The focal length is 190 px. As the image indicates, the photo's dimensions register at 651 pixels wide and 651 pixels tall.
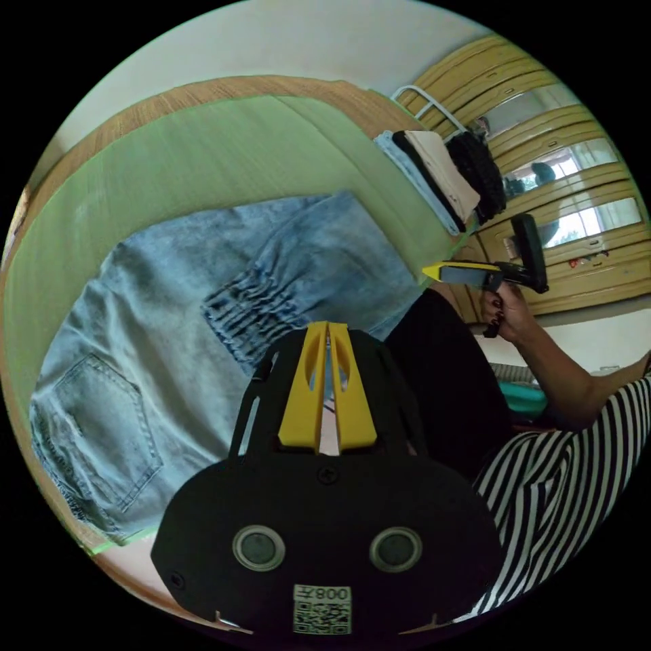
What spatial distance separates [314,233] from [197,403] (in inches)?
13.70

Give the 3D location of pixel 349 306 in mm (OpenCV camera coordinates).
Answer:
(37, -48, 342)

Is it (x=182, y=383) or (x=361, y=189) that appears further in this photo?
(x=361, y=189)

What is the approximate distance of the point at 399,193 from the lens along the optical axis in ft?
1.58

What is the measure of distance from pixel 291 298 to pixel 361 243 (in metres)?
0.20

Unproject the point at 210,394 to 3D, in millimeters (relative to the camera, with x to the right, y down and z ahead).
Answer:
(-181, 93, 250)

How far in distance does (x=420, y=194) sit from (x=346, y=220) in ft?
1.42

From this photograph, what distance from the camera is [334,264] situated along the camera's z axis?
0.33 meters

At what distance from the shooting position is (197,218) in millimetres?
241

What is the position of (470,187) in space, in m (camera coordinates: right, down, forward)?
(0.668, -0.685, 0.587)

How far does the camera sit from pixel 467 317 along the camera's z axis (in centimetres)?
165.5

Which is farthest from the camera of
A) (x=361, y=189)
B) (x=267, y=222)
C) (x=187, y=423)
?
(x=361, y=189)

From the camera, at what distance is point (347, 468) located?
4.9 centimetres

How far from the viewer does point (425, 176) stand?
0.47 m

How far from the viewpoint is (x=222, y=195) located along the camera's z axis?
278 mm

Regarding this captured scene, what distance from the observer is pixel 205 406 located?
0.24 metres

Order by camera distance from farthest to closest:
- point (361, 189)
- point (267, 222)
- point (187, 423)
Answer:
point (361, 189)
point (267, 222)
point (187, 423)

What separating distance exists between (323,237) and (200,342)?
281 millimetres

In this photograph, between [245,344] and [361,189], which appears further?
[361,189]

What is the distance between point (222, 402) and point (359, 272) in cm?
32.7

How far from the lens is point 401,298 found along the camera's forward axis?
1.268 ft

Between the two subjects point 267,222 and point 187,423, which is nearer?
point 187,423

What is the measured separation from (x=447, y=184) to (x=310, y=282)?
0.65m
